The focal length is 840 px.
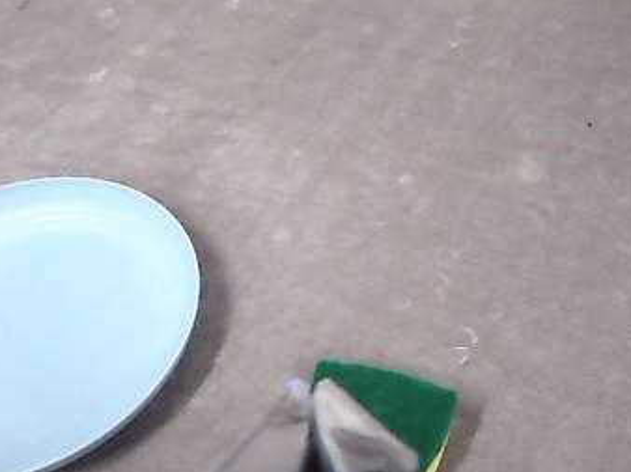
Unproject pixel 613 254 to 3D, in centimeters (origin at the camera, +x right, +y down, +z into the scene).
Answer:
(16.2, 1.0, 45.9)

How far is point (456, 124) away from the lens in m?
0.545

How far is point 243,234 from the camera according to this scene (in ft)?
1.642

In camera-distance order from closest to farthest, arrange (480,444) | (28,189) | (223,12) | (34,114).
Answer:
(480,444)
(28,189)
(34,114)
(223,12)

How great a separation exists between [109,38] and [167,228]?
24.3 cm

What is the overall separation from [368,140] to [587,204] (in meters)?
0.142

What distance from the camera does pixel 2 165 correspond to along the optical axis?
56.5 cm

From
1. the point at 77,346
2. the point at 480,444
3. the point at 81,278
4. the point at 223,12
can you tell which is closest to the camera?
the point at 480,444

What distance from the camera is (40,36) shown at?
66.4 centimetres

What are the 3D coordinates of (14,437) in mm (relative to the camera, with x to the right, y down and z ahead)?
(-149, 100, 415)

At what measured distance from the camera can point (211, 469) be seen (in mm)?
399

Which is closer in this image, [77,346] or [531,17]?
[77,346]

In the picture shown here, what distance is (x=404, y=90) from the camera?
22.60 inches

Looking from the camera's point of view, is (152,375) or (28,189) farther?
(28,189)

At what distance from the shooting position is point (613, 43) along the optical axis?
1.913 feet

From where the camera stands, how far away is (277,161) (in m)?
0.539

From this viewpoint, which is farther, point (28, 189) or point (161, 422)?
point (28, 189)

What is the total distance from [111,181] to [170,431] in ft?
0.637

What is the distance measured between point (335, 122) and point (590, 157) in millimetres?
163

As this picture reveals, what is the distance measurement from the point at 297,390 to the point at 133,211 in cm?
38.0

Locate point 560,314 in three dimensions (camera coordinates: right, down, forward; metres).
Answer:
(0.127, 0.041, 0.437)

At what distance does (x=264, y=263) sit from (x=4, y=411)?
15.8 cm

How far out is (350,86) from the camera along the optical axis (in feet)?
1.915
